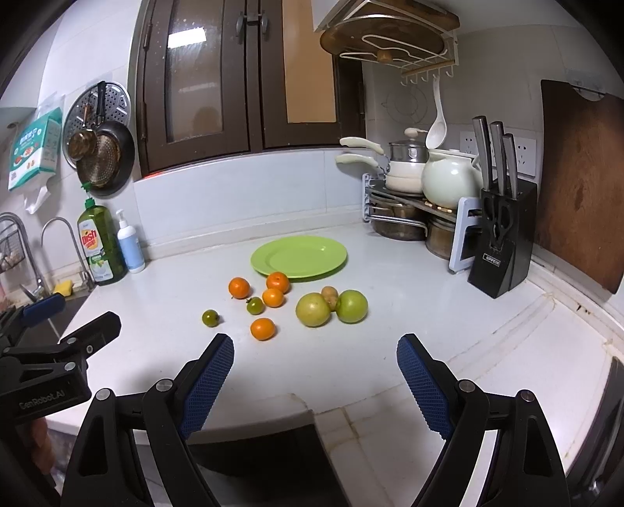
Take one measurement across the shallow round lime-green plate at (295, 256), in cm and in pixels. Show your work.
Real span ≈ 21.9 cm
Edge pixels: (250, 260), (346, 253)
Apparent span = √((346 − 250)² + (260 − 253)²) = 96 px
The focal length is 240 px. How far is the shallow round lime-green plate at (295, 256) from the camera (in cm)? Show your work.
Depth = focal length × real span ÷ apparent span = 240 × 21.9 ÷ 96 = 54.8 cm
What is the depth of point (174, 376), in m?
0.264
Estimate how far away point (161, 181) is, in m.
0.552
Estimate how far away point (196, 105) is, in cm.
54.8
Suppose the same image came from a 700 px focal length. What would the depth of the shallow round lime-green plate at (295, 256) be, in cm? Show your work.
Depth = focal length × real span ÷ apparent span = 700 × 21.9 ÷ 96 = 159.7 cm
